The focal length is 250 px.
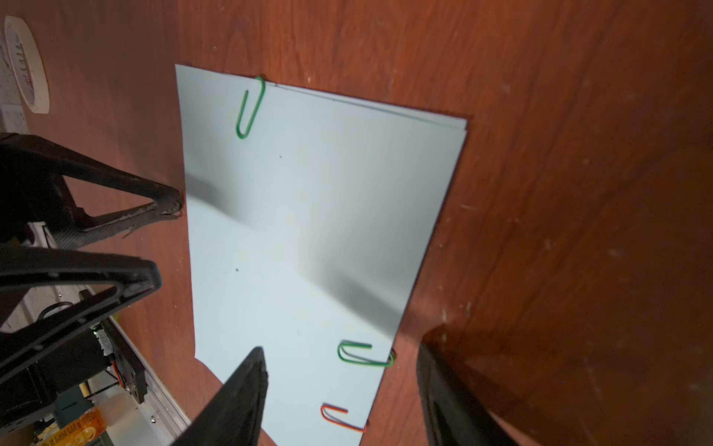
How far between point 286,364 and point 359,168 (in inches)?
4.55

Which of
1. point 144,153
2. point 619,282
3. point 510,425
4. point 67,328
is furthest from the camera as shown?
point 144,153

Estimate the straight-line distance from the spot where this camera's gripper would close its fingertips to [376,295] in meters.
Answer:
0.026

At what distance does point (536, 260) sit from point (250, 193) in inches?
4.62

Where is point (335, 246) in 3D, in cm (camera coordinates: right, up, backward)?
(-0.4, -1.1, -10.5)

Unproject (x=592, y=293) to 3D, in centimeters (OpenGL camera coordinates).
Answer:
(6.4, -1.8, -6.4)

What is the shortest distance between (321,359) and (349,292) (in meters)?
0.044

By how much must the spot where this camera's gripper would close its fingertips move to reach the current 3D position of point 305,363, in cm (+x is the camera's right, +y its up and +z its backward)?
(-2.1, -2.2, -4.0)

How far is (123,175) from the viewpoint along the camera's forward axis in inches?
6.01

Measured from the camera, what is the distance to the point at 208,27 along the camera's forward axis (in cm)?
11.5

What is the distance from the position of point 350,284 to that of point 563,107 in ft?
0.276

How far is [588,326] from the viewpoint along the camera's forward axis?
0.066m

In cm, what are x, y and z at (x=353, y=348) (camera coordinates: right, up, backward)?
(0.4, -5.5, -11.3)

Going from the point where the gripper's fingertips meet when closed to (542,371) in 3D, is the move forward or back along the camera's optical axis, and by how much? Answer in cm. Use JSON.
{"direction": "back", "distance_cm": 2.1}

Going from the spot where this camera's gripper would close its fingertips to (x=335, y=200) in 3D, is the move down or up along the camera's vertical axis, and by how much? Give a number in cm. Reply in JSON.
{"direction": "up", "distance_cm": 5.8}

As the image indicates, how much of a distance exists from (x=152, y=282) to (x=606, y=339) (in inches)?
6.60

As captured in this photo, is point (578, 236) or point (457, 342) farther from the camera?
point (457, 342)

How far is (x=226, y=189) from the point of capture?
13.6cm

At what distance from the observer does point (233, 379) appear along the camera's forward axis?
0.080 metres

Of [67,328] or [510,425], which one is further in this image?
[67,328]

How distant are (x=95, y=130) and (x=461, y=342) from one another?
310 millimetres

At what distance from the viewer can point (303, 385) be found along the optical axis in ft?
0.461

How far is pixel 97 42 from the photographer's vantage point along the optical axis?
0.179 metres

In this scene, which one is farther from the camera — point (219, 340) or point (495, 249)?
point (219, 340)

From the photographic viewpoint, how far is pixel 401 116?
0.079 m

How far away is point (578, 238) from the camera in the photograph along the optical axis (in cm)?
6.3

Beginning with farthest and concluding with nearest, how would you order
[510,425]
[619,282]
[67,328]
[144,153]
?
1. [144,153]
2. [67,328]
3. [510,425]
4. [619,282]
